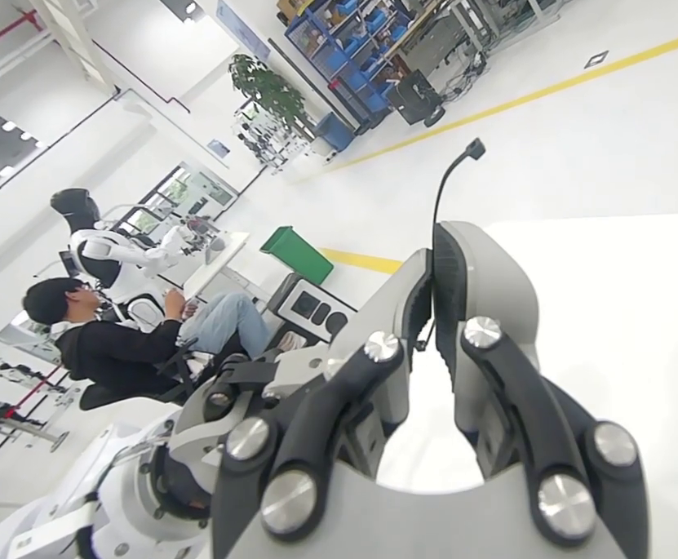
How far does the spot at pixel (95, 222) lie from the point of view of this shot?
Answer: 2.53 m, roughly.
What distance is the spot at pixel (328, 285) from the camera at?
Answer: 2.73 m from the camera.
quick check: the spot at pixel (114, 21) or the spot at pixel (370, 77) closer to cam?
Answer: Closer: the spot at pixel (370, 77)
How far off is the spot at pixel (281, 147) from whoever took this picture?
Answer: I'd say 6.69 m.
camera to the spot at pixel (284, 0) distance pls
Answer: It's roughly 4.49 m from the lens.
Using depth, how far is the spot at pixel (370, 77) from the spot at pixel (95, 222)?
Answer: It comes to 3.66 m.
